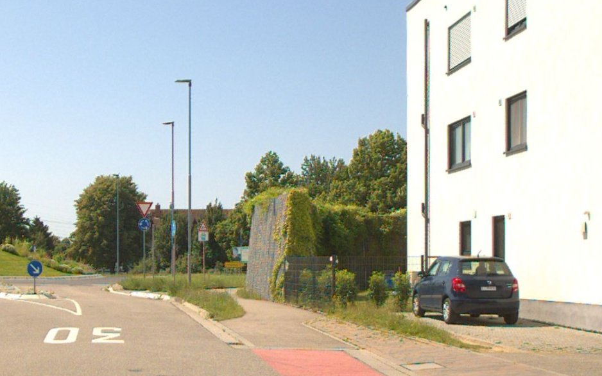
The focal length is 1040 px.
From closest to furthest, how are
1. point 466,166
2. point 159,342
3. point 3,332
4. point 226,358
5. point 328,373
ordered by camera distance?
point 328,373 → point 226,358 → point 159,342 → point 3,332 → point 466,166

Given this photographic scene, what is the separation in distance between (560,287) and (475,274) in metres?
2.03

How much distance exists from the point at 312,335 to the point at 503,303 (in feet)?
16.5

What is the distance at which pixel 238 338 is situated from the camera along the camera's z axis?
20284 mm

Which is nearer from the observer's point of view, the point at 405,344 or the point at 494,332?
the point at 405,344

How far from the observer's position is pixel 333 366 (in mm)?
15234

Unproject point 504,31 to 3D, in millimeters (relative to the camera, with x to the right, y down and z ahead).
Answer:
(5250, -3838, 27888)

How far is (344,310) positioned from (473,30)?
28.8 ft

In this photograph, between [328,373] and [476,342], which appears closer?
[328,373]

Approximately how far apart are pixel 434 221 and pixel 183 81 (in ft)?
39.9

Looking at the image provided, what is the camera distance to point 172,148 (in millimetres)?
55380

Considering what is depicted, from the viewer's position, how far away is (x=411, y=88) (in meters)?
36.7

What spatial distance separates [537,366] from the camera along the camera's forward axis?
14645 mm

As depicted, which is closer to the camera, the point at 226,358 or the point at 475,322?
the point at 226,358

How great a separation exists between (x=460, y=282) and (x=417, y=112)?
1295cm

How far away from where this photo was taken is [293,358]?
16305 millimetres

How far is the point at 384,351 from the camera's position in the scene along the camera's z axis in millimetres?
18164

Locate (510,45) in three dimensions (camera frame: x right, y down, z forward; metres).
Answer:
(5.30, -3.43, 27.38)

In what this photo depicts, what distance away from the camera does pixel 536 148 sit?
25.7 meters

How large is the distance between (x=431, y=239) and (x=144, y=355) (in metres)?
19.4

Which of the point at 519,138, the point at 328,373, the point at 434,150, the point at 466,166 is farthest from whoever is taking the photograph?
the point at 434,150

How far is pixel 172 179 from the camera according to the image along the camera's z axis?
5526 cm

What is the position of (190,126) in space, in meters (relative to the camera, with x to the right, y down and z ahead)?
(-4.34, -2.29, 40.53)
